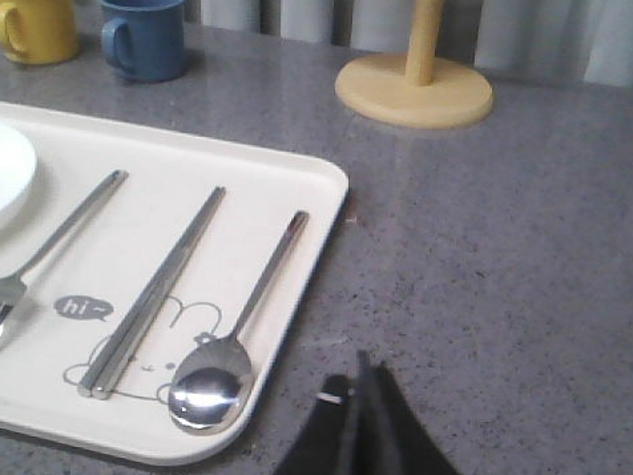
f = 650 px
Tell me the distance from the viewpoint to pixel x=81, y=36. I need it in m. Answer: 0.689 m.
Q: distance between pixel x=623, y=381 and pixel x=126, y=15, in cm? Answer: 47.3 cm.
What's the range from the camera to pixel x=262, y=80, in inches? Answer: 24.6 in.
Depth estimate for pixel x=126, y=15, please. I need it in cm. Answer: 56.7 cm.
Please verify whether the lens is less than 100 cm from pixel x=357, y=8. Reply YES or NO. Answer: YES.
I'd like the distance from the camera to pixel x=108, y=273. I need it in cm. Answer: 38.1 cm.
